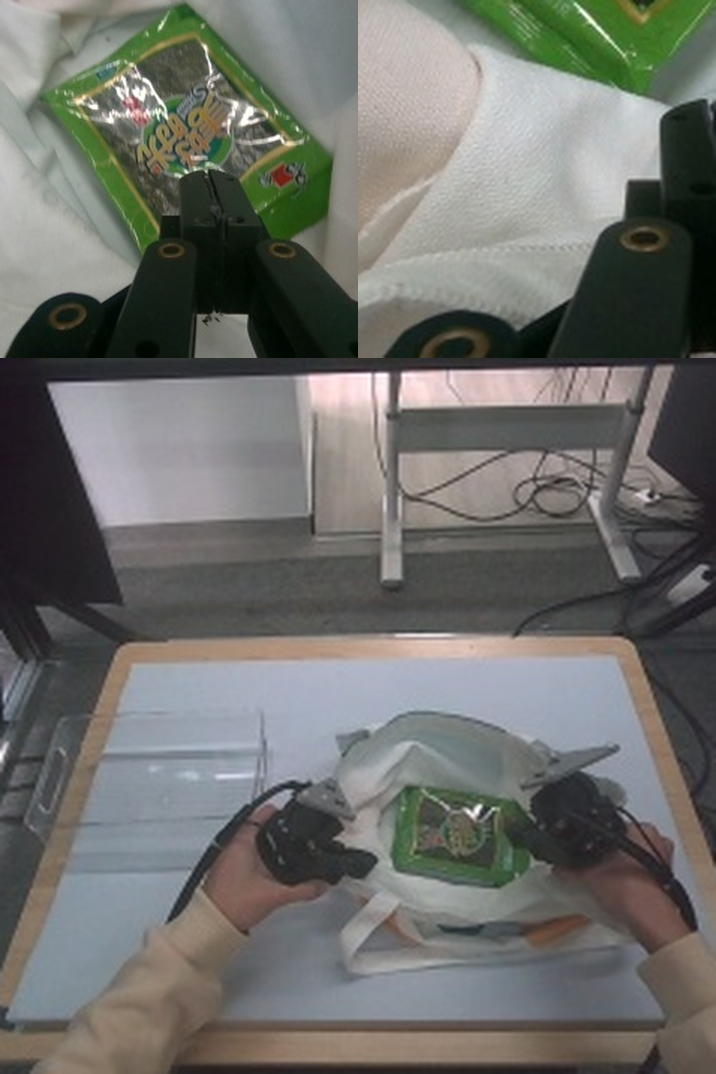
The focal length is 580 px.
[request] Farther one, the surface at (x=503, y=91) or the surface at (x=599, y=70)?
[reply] surface at (x=599, y=70)
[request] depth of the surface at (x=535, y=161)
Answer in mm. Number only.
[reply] 108
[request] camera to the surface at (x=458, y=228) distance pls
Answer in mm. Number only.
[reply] 106
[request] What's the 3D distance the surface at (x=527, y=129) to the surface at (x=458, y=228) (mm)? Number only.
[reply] 21
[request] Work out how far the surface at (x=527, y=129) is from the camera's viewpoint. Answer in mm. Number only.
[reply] 109
